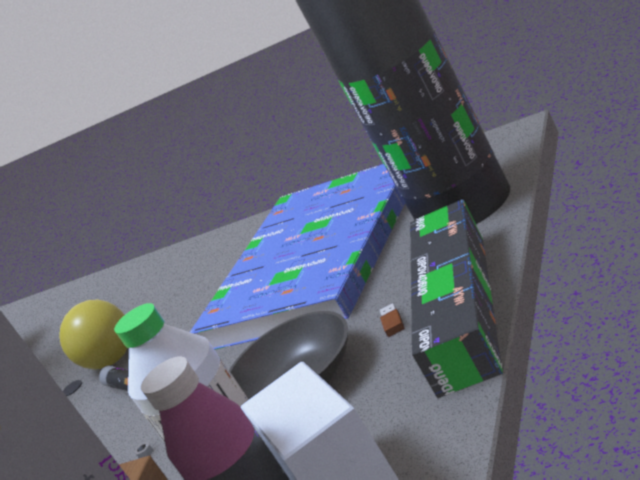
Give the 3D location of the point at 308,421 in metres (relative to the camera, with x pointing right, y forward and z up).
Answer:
(-0.007, 0.590, -0.105)

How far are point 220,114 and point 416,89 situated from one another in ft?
13.38

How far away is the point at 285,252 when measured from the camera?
0.95 m

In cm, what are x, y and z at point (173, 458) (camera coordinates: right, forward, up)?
(-8.2, 57.4, -12.2)

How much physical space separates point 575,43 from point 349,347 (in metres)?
2.76

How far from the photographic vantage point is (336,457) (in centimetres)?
58.3

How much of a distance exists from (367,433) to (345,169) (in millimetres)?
2838

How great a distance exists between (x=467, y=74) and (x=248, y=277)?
2.78 metres

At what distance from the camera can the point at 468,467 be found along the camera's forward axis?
1.991 feet

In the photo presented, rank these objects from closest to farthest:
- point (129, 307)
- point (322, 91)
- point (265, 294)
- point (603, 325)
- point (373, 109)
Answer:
point (373, 109)
point (265, 294)
point (129, 307)
point (603, 325)
point (322, 91)

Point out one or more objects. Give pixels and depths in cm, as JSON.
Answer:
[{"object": "ball", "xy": [92, 334], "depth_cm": 95.1}, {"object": "plug", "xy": [391, 320], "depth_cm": 78.2}]

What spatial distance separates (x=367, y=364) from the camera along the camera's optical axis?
29.91 inches

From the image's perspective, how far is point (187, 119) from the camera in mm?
5063

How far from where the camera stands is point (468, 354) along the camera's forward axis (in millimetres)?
661

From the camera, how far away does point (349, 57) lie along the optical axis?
2.639 ft

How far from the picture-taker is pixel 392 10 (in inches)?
31.02

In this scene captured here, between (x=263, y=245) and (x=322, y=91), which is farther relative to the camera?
(x=322, y=91)

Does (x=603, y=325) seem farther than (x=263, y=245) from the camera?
Yes
